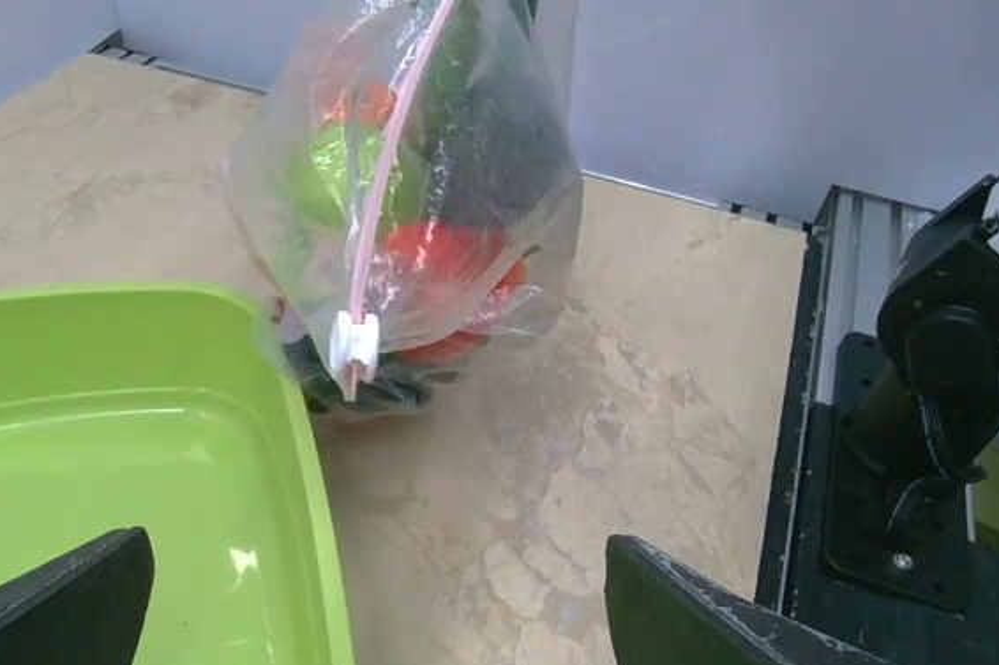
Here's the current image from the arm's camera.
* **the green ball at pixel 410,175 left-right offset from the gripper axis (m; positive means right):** 0.007
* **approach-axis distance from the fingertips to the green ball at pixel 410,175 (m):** 0.137
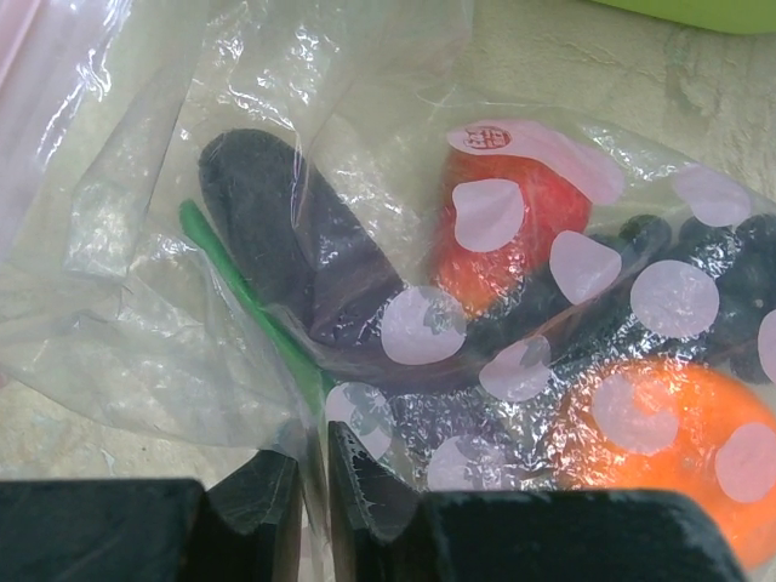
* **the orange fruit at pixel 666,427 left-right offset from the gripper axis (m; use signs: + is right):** 0.111
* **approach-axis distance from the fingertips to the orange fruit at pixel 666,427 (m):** 0.009
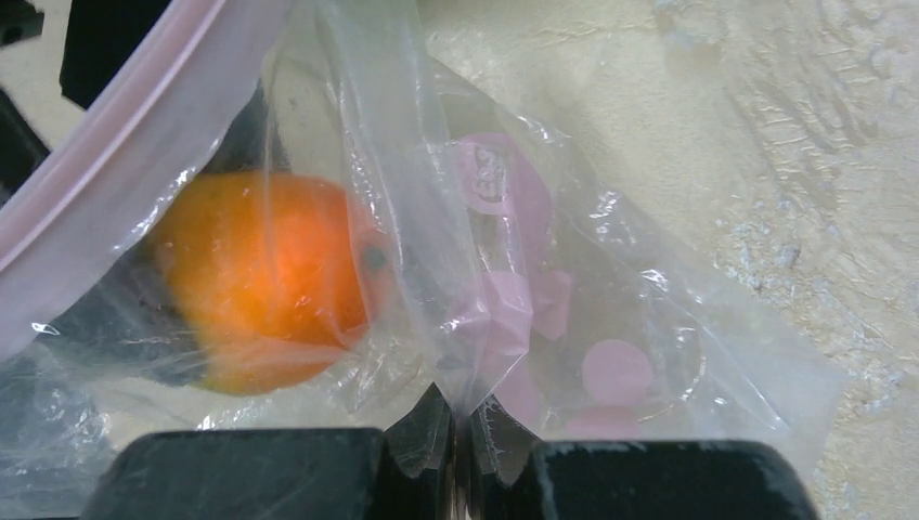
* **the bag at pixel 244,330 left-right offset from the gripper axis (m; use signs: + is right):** -0.049
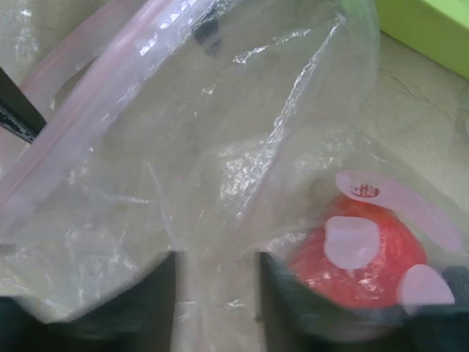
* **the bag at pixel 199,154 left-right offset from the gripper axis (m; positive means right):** -0.011
